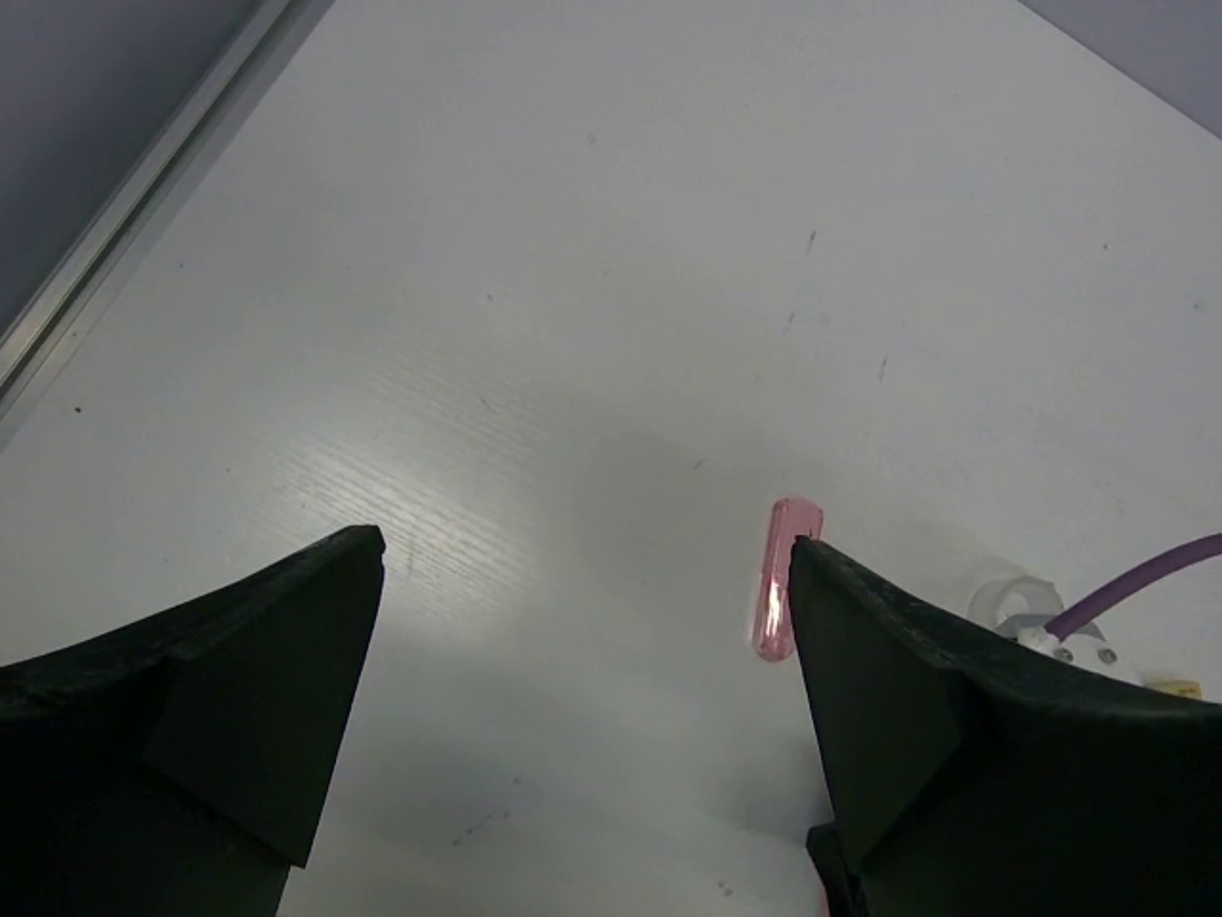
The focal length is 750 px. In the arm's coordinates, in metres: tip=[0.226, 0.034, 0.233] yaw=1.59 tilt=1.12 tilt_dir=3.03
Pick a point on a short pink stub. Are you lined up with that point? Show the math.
Short pink stub: at (795, 516)
Where the gripper would land if lowered straight down: (478, 599)
Error right in the image ≈ 0.163 m
Error up in the image ≈ 0.046 m
Image right, in the arm's axes = (cos(yaw), sin(yaw)) = (cos(1.59), sin(1.59)) = (-0.019, 1.000)
Image up, in the arm's axes = (-sin(yaw), cos(yaw)) = (-1.000, -0.019)
Move = error right × image right + error up × image up = 0.163 × (-0.019, 1.000) + 0.046 × (-1.000, -0.019) = (-0.049, 0.162) m
Goal = tip + move = (0.226, 0.034) + (-0.049, 0.162) = (0.177, 0.196) m
Distance to move = √((-0.049)² + 0.162²) = 0.169 m
Lined up (within 0.02 m)? 0.169 ≥ 0.02, so no
